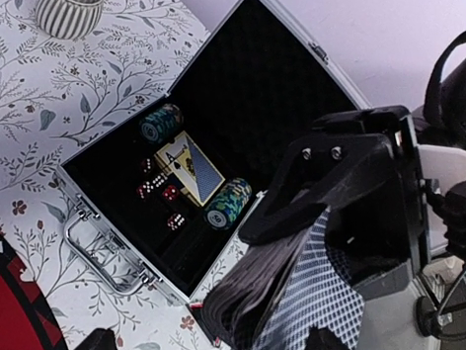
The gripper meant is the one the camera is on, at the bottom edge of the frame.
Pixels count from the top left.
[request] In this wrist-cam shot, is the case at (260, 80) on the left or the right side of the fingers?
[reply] right
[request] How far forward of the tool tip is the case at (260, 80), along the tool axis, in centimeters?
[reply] 33.8
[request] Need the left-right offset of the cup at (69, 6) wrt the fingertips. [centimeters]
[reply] 19.2 left
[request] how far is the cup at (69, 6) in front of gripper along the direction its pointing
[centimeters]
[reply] 38.6
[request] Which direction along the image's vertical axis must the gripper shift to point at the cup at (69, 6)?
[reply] up
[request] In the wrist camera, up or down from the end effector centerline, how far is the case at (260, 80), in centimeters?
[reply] 2.1 up
